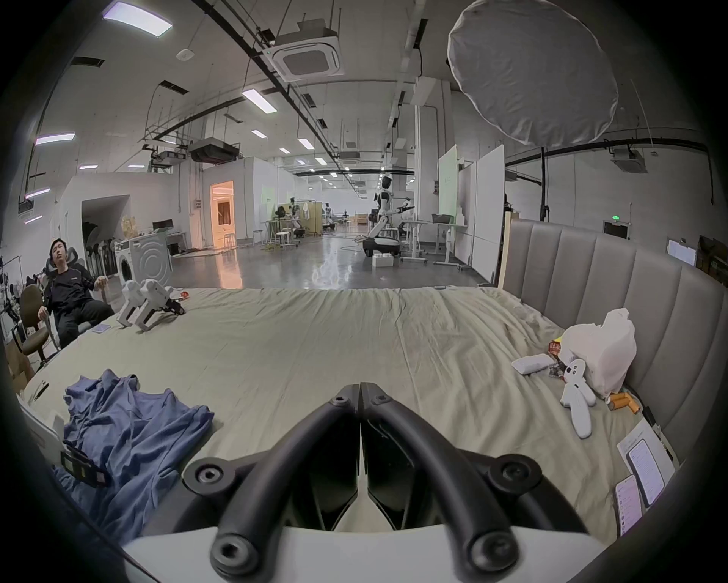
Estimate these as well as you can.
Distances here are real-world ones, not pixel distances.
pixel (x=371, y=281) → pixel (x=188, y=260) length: 5.25 m.
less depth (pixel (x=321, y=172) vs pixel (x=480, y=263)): Pixel (x=480, y=263).
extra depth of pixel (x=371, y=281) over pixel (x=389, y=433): 2.70 m.
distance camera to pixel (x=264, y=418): 0.31 m.
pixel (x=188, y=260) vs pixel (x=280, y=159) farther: Pixel (x=280, y=159).
